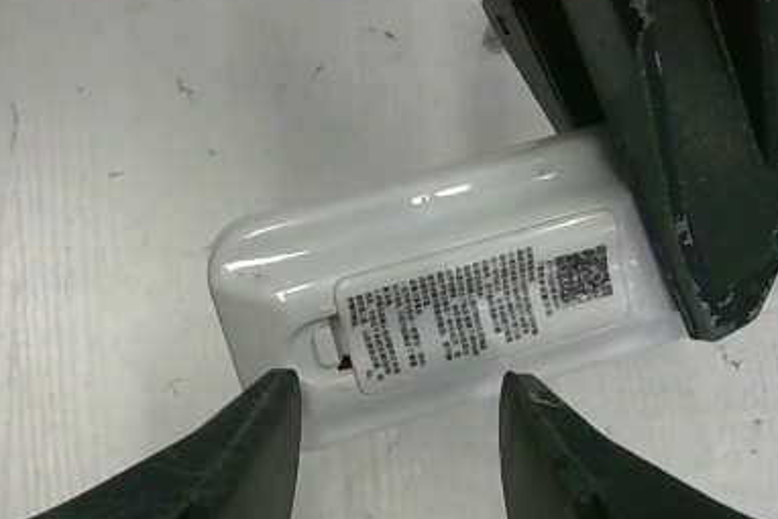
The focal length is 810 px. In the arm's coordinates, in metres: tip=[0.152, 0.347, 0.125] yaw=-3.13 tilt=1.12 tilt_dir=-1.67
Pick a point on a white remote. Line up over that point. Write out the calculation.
White remote: pixel (459, 296)
Spot straight below the gripper: (390, 396)
Error right in the image ≈ 0.010 m
Error up in the image ≈ 0.018 m
Image right, in the arm's axes = (cos(yaw), sin(yaw)) = (cos(-3.13), sin(-3.13)) = (-1.000, -0.012)
Image up, in the arm's axes = (-sin(yaw), cos(yaw)) = (0.012, -1.000)
Move = error right × image right + error up × image up = 0.010 × (-1.000, -0.012) + 0.018 × (0.012, -1.000) = (-0.010, -0.018) m
Goal = tip + move = (0.152, 0.347) + (-0.010, -0.018) = (0.142, 0.329) m
Length of the move = √((-0.010)² + (-0.018)²) = 0.021 m
Already lined up (within 0.02 m)? 0.021 ≥ 0.02, so no
